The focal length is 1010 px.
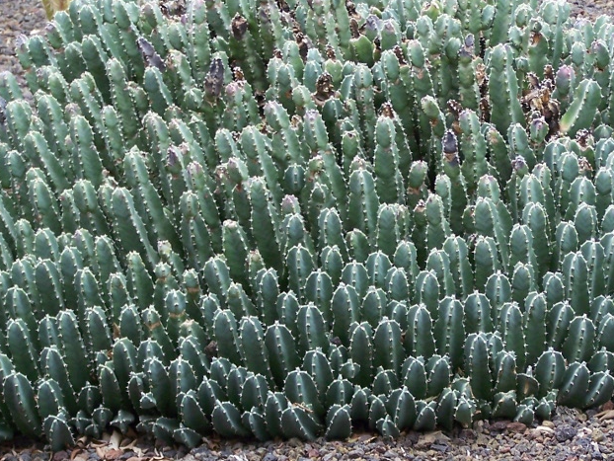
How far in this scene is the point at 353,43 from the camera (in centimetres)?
420

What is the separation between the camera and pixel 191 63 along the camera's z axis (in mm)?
4188

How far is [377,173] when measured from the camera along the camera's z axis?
143 inches

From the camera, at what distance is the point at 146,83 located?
4.01 m

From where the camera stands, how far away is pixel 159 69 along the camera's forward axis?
4121 millimetres

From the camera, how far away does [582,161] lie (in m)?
3.67

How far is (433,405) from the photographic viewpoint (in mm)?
3168

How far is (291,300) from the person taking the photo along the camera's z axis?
3.29m

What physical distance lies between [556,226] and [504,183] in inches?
12.7

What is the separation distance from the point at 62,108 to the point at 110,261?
1.02 m

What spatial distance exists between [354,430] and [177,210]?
104 centimetres

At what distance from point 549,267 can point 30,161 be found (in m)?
2.03

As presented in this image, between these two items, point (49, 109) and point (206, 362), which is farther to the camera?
point (49, 109)

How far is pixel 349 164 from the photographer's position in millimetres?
3696

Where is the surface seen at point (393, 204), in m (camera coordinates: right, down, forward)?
(0.30, -0.09, 3.50)

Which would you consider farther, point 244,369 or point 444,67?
point 444,67

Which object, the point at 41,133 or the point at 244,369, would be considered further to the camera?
the point at 41,133

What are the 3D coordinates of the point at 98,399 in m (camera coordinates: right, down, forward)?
(-0.70, 0.57, 3.40)

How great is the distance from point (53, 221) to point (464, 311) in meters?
1.60

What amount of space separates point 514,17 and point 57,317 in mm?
2296

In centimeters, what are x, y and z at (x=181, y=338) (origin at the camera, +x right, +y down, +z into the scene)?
(-41, 35, 329)
